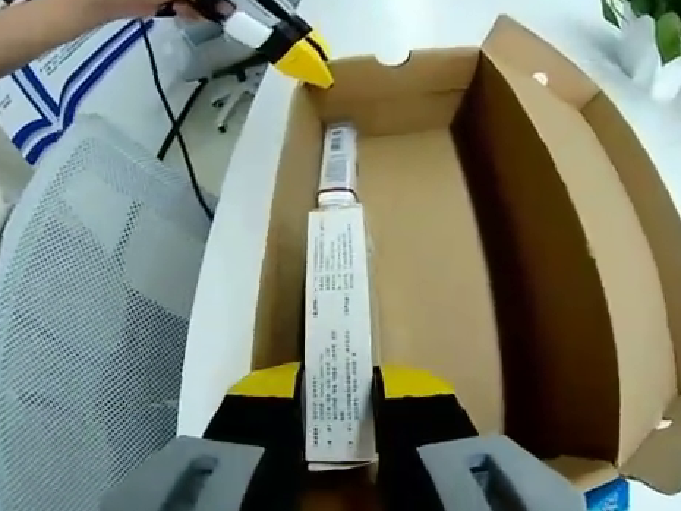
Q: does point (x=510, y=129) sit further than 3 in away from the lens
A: Yes.
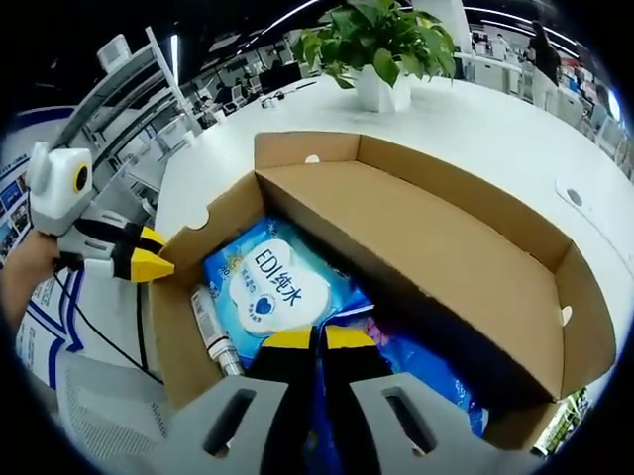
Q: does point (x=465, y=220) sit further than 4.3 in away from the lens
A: Yes.
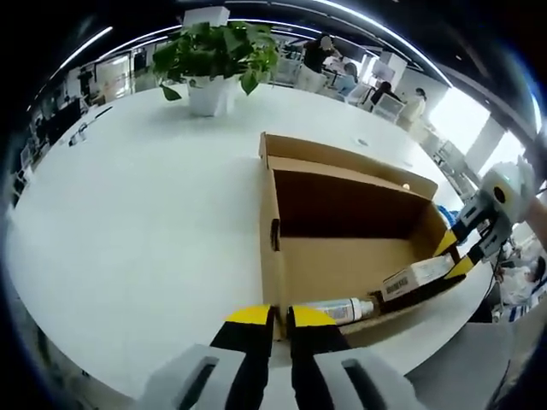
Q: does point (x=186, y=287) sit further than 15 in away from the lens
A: No.
